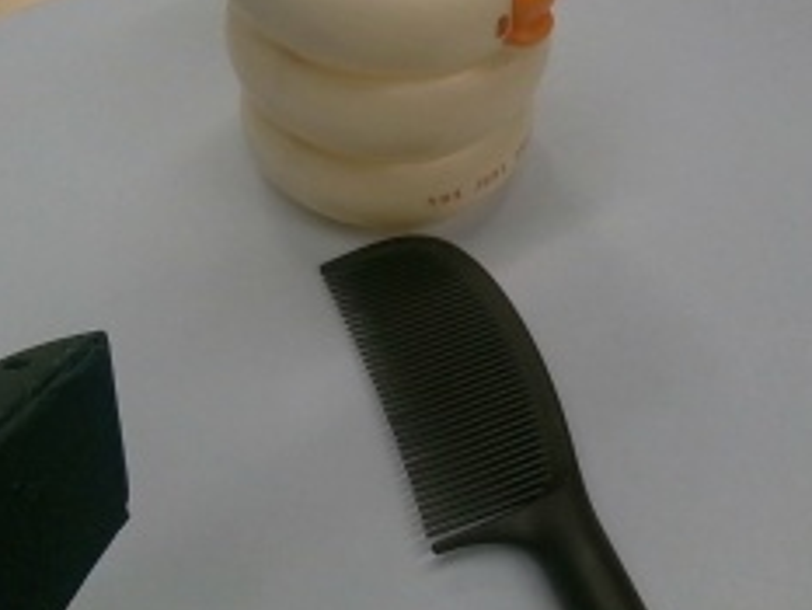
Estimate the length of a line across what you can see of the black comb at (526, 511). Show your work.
Real size ≈ 4.5 cm
Edge pixels: (436, 553), (584, 485)
Size in the image = √((584 - 436)² + (553 - 485)²) = 163 px
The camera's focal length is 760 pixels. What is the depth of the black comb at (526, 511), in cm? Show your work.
Depth = focal length · real size / size in the image = 760 · 4.5 / 163 = 21.0 cm
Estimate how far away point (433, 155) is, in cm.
23.8
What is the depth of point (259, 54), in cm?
22.6
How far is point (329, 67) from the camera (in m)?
0.216
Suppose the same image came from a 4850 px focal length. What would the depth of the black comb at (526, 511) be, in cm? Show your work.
Depth = focal length · real size / size in the image = 4850 · 4.5 / 163 = 133.9 cm
